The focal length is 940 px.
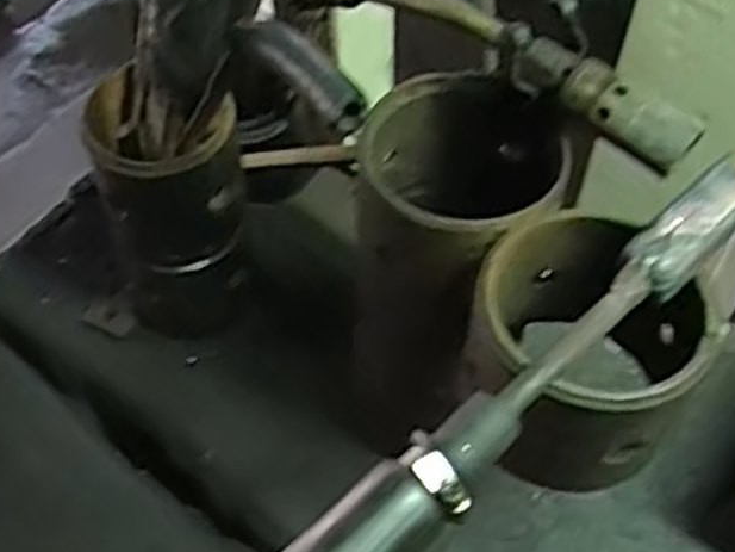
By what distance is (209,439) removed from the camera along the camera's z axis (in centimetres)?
58.1

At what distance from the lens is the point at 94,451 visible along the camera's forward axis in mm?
583

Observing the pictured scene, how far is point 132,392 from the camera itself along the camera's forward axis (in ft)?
1.965

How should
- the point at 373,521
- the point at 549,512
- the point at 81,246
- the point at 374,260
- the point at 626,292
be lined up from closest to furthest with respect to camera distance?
the point at 373,521, the point at 626,292, the point at 374,260, the point at 549,512, the point at 81,246

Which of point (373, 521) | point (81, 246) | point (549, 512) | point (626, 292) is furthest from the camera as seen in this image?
point (81, 246)

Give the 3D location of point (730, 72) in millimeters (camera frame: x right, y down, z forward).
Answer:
(243, -136, 636)

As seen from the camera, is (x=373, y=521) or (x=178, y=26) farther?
(x=178, y=26)

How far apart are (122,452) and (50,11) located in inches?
84.94

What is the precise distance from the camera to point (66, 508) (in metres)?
0.564

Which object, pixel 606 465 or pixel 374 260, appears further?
pixel 374 260

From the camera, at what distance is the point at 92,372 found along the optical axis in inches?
23.73

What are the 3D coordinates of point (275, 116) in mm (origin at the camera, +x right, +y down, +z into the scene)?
(-58, -101, 589)

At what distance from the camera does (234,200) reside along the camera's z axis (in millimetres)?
518

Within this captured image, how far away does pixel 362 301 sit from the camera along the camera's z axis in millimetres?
464

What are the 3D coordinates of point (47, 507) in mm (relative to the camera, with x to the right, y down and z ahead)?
(-195, 141, 564)

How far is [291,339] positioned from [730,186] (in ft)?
1.023

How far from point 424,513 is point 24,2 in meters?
2.502

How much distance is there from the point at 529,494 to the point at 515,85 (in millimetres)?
258

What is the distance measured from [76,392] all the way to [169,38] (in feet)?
0.979

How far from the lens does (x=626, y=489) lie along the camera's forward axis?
0.552 m

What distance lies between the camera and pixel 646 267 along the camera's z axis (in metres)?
0.338

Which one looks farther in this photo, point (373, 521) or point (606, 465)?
point (606, 465)

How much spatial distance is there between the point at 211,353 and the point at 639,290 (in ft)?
1.096
